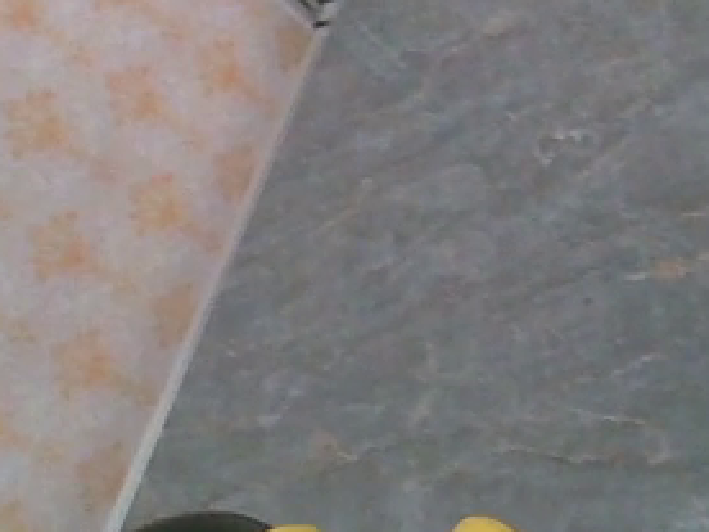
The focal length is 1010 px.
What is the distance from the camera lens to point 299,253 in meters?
0.74

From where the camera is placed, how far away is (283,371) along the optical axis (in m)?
0.69

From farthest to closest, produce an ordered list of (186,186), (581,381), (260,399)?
(186,186), (260,399), (581,381)

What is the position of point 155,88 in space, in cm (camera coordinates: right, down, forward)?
(-16.8, -15.1, 85.2)

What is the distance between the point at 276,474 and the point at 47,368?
23.8cm

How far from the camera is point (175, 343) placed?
0.86m

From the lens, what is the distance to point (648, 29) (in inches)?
24.00

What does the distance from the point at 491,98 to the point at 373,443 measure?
24.7cm

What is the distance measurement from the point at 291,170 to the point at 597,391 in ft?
1.19

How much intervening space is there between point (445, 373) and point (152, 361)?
0.34 m

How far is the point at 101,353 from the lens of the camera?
0.82 m

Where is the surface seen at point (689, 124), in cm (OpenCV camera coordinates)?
(18.9, -8.0, 55.4)

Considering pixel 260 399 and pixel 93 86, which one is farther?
pixel 93 86

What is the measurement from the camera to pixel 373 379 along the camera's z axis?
0.63 metres

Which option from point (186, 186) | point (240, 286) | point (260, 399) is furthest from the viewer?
point (186, 186)

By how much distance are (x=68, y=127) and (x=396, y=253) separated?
302 mm

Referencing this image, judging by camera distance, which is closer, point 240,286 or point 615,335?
point 615,335

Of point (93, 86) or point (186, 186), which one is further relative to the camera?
point (186, 186)

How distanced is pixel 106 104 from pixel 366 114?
21.7 centimetres

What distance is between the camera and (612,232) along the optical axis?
555 mm

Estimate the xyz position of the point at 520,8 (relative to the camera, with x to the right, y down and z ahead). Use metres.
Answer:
(0.119, -0.184, 0.705)

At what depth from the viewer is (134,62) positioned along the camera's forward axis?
33.02 inches

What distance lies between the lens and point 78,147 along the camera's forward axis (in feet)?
2.63
